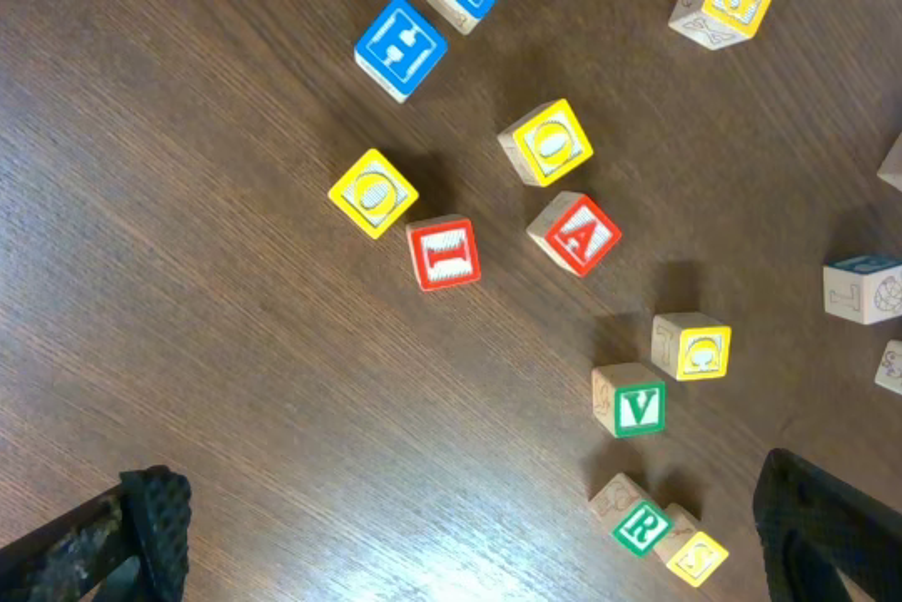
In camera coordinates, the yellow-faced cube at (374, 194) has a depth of 24.8 centimeters.
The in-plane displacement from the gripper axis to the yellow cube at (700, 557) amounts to 15.1 centimeters right and 21.4 centimeters down.
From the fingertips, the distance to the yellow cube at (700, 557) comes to 30.5 centimeters.
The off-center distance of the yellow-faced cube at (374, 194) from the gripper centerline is 3.6 centimeters left.
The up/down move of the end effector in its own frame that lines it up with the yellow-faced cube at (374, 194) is 0.7 centimeters up.
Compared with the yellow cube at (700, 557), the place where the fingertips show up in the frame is higher.
